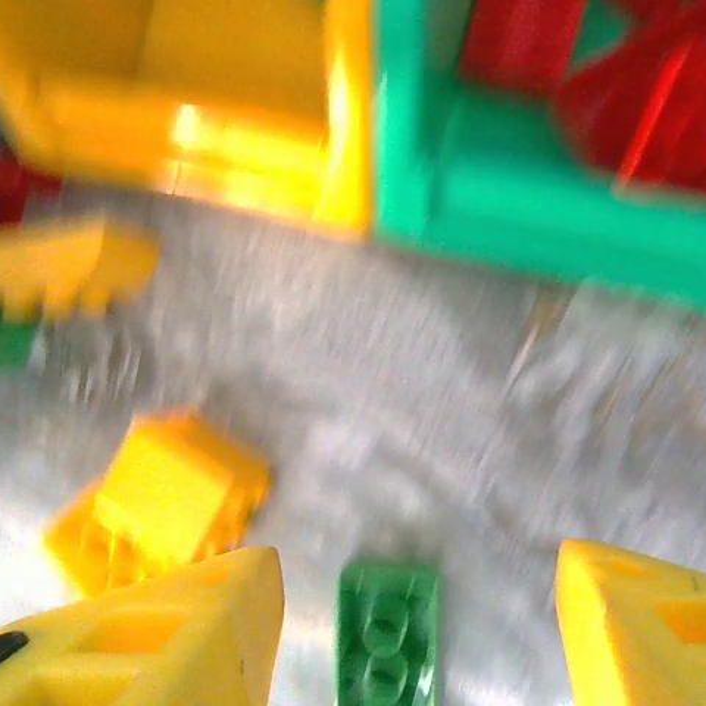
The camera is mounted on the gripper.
If the photo is rotated 180 degrees, on which side of the hollow green lego seen at column 387, row 609 does the red lego seen at column 521, row 40 appear, right or left?
Answer: left
If the image were flipped so that up becomes down, which side of the red lego seen at column 521, row 40 would the hollow green lego seen at column 387, row 609 be on, right or left?
Answer: left
